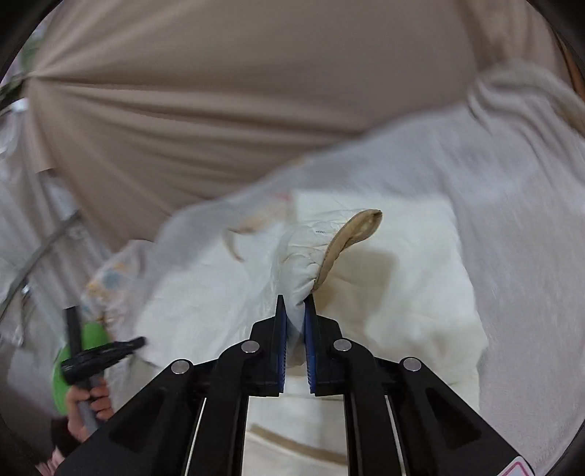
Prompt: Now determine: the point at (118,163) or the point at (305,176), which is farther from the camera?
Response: The point at (118,163).

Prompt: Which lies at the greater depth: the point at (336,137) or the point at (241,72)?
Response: The point at (336,137).

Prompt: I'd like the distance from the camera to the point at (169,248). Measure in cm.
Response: 58.3 centimetres.

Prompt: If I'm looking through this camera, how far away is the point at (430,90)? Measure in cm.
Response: 30.6 centimetres.

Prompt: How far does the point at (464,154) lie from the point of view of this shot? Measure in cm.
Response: 23.4 centimetres.

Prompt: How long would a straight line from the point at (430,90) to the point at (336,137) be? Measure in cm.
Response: 23.1 centimetres.

